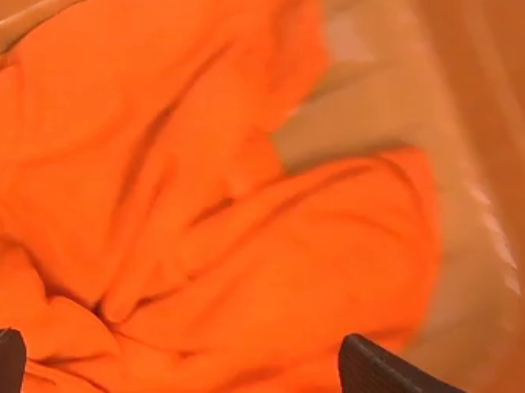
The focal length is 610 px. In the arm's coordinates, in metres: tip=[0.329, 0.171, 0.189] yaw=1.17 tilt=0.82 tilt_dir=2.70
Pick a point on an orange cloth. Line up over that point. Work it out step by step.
Orange cloth: at (78, 190)
Where the gripper would land: (168, 298)
Error right in the image ≈ -0.040 m
Error up in the image ≈ 0.047 m
Image right, in the arm's axes = (cos(yaw), sin(yaw)) = (cos(1.17), sin(1.17)) = (0.390, 0.921)
Image up, in the arm's axes = (-sin(yaw), cos(yaw)) = (-0.921, 0.390)
Move = error right · image right + error up · image up = -0.040 · (0.390, 0.921) + 0.047 · (-0.921, 0.390) = (-0.059, -0.019) m
Target = tip + move = (0.329, 0.171) + (-0.059, -0.019) = (0.270, 0.152) m
Length of the move = √((-0.059)² + (-0.019)²) = 0.062 m
Lined up to begin with (within 0.02 m)? 0.062 ≥ 0.02, so no
